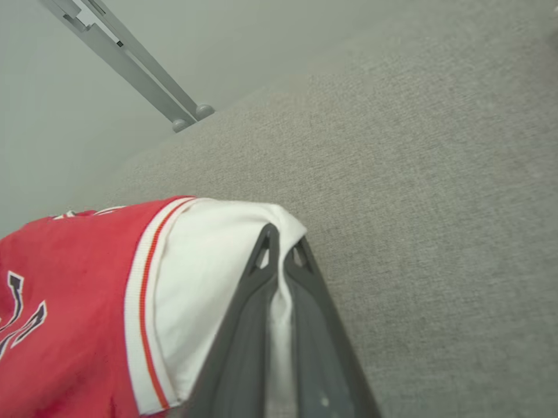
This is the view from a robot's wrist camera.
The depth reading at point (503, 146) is 0.15 meters.
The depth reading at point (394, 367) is 0.13 meters.
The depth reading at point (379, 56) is 0.24 meters.
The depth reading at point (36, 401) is 0.13 meters.
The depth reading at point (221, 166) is 0.25 meters.
